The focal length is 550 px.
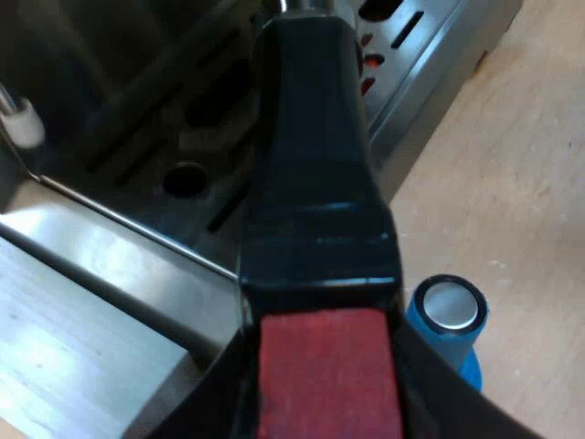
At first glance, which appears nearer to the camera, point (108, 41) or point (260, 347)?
point (260, 347)

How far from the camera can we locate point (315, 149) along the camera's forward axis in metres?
0.10

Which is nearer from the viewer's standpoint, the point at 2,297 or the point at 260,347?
the point at 260,347

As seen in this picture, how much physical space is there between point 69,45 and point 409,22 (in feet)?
0.56

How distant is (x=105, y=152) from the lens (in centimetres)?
24.3

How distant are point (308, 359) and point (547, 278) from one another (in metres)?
0.23

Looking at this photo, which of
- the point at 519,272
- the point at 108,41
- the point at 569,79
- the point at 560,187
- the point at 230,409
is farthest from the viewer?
the point at 569,79

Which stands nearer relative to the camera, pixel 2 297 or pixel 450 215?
pixel 2 297

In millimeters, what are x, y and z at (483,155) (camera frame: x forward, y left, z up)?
(316, -105, 45)

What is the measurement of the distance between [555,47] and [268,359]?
1.207 ft

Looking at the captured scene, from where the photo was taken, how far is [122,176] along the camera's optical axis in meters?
0.24

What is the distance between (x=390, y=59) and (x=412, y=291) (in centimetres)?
11.6

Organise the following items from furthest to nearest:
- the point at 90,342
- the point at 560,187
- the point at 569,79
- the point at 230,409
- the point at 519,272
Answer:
the point at 569,79 > the point at 560,187 > the point at 519,272 > the point at 90,342 > the point at 230,409

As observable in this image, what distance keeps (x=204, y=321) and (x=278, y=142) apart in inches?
4.57

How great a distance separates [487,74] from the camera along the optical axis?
35.6 centimetres

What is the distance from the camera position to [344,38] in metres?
0.12

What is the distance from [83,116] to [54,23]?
0.141 ft

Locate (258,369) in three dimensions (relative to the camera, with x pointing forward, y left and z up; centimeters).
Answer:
(8.2, 0.6, -2.0)

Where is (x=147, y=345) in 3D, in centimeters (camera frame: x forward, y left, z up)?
(19.7, 5.4, -4.0)

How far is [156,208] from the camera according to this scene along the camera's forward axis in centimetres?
22.5

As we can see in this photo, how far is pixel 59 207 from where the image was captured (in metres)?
0.23

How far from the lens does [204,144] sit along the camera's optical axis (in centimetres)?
24.6

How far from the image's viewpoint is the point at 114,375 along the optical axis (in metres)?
0.19
